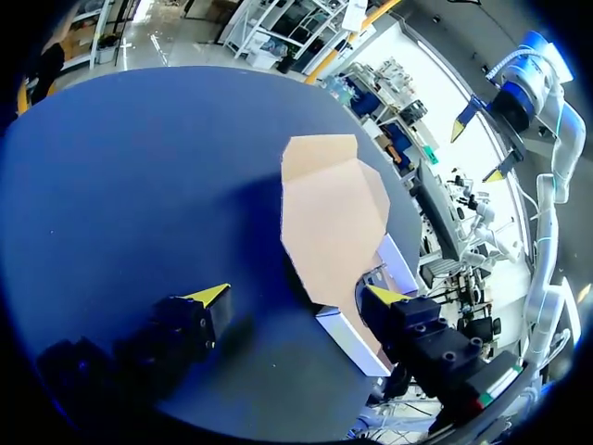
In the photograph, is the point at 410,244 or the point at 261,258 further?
the point at 410,244

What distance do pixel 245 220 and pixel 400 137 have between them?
174.53 inches

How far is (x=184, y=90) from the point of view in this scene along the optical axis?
240mm

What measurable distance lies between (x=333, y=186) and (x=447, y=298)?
239.9 centimetres

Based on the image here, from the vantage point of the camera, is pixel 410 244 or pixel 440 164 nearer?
pixel 410 244

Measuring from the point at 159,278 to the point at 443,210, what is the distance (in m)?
1.723

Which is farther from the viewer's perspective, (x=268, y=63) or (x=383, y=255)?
(x=268, y=63)

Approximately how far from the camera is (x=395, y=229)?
44.2cm

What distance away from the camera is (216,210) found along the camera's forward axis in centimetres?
19.6

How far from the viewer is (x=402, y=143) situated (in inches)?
142.26

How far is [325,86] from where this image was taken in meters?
3.098

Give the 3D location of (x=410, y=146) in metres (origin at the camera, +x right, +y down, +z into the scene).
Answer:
(2.489, -1.572, 3.641)

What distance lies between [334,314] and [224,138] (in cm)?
26.5

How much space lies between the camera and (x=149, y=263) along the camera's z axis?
0.132 meters

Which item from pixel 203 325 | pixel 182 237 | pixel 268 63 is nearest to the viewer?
pixel 203 325

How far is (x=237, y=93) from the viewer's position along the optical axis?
0.319 m

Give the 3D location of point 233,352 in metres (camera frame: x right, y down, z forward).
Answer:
(-0.059, 0.122, 0.139)

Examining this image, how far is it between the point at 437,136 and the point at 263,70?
381.5 cm

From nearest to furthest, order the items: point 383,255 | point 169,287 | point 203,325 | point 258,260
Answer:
point 203,325 < point 169,287 < point 258,260 < point 383,255

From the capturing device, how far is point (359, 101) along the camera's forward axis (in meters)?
3.663

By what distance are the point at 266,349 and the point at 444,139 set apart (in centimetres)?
490.0

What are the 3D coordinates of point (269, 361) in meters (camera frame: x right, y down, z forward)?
(-0.028, 0.140, 0.152)

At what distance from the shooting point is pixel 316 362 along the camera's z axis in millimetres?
178
